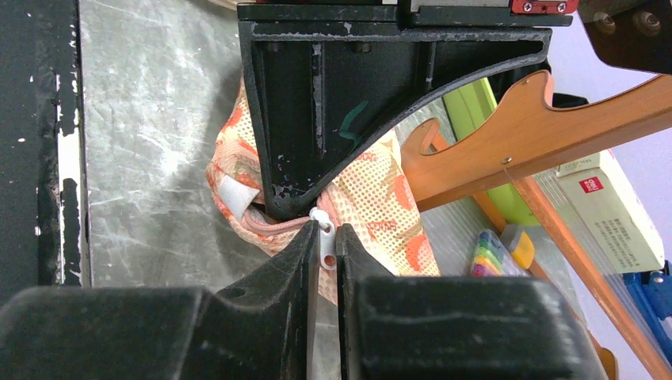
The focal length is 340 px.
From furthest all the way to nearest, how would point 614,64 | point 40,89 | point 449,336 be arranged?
point 40,89 → point 614,64 → point 449,336

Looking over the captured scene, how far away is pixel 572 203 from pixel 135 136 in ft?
1.111

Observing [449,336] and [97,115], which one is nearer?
[449,336]

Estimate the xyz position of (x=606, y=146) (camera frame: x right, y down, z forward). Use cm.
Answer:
(14.2, -2.2, 18.3)

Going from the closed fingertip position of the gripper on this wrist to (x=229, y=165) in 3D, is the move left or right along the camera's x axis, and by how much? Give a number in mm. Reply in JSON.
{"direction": "left", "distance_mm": 50}

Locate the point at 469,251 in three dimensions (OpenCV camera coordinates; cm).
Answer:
(16.1, 8.0, 43.3)

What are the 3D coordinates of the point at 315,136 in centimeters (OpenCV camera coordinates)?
(-1.1, -2.0, 13.3)

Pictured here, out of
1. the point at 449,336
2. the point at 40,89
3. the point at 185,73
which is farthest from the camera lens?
the point at 185,73

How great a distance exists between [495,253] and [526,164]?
0.794ft

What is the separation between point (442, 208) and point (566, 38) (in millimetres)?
470

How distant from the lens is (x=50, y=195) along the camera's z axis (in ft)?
0.637

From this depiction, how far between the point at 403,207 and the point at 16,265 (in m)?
0.223

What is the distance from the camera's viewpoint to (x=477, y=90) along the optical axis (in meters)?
0.462

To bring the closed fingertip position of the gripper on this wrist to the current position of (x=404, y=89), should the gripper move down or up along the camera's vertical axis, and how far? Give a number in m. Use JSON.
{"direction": "up", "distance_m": 0.054}

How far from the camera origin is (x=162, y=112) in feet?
0.825

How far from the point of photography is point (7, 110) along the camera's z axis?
7.64 inches

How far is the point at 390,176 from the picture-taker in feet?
0.809

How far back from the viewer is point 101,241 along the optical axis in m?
0.203

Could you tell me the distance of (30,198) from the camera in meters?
0.188

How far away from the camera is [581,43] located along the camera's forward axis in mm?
616

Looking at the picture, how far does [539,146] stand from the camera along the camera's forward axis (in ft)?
0.696

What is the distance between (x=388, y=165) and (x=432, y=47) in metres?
0.144

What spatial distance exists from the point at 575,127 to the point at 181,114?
267 mm

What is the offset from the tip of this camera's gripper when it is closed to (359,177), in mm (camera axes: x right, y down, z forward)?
(18, -26, 89)

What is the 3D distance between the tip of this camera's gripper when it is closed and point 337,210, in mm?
21

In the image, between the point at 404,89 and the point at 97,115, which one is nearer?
the point at 404,89

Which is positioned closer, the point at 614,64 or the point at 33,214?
the point at 614,64
